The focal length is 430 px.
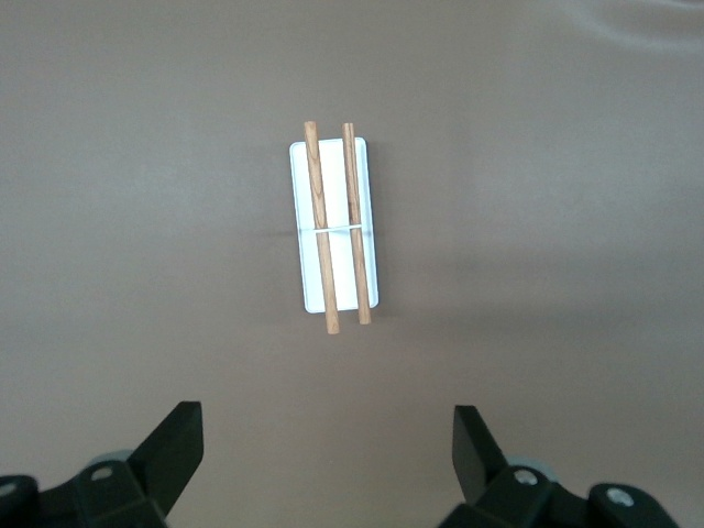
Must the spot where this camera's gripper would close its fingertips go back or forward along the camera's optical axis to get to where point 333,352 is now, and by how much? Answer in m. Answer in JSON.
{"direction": "forward", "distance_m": 0.465}

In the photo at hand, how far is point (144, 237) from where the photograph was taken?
1.957 feet

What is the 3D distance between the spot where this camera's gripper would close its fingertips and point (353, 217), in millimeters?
367

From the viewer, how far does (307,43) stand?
0.579m

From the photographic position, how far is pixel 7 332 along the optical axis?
0.601 metres

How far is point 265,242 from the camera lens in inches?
23.87

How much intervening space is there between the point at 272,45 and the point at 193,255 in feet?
1.015

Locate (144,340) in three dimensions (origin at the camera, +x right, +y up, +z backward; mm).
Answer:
(-305, -104, -613)

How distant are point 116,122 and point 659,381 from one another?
2.914 feet

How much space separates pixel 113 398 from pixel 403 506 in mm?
468

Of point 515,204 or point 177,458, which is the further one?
point 515,204

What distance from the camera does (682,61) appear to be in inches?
23.80

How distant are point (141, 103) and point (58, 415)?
46.3 centimetres

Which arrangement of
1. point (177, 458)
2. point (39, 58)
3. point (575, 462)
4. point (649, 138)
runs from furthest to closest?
1. point (575, 462)
2. point (649, 138)
3. point (39, 58)
4. point (177, 458)

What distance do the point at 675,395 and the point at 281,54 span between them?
0.784 meters

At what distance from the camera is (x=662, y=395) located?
0.662 metres

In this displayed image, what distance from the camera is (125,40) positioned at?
566mm

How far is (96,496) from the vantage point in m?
0.099

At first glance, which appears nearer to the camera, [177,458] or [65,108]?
[177,458]

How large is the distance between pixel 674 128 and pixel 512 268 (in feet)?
1.021

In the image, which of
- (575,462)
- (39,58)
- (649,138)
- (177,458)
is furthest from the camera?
(575,462)

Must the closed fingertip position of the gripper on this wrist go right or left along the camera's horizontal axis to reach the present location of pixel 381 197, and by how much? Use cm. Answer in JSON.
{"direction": "right", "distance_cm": 4.7}

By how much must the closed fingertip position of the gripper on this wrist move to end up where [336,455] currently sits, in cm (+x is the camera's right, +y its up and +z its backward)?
(-1.9, -22.3, -48.3)

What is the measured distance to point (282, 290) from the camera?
0.615 metres

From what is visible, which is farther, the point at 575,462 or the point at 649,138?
the point at 575,462

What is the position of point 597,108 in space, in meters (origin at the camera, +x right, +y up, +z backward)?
(0.348, 0.231, -0.607)

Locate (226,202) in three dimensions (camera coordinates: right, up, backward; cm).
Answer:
(-18.1, 9.2, -59.7)
